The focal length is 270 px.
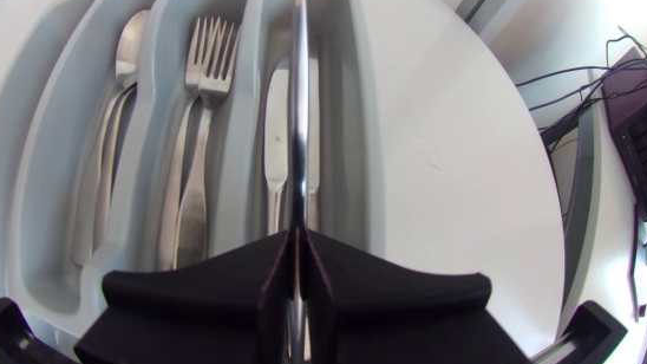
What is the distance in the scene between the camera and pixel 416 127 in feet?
0.641

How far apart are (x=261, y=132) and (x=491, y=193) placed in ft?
0.614

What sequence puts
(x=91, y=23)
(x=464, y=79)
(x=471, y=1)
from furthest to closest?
(x=471, y=1) > (x=464, y=79) > (x=91, y=23)

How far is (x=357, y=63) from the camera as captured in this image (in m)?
0.134

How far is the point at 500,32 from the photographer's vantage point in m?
0.268

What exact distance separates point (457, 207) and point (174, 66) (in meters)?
0.230

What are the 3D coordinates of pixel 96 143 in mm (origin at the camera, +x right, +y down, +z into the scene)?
(-154, -24, 133)

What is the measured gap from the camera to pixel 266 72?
17.6cm

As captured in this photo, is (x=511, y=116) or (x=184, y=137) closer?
(x=184, y=137)

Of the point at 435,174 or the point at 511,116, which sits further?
the point at 511,116

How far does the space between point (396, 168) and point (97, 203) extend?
0.203 metres

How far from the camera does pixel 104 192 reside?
13.0 centimetres

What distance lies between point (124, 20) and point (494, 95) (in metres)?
0.356

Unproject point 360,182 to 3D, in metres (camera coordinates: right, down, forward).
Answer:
(0.017, 0.000, 0.120)

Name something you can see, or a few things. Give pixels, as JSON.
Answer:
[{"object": "knife", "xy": [298, 97]}]

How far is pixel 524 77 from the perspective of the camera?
0.555 m

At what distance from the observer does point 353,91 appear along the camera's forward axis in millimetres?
138

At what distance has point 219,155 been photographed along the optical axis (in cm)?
14.4
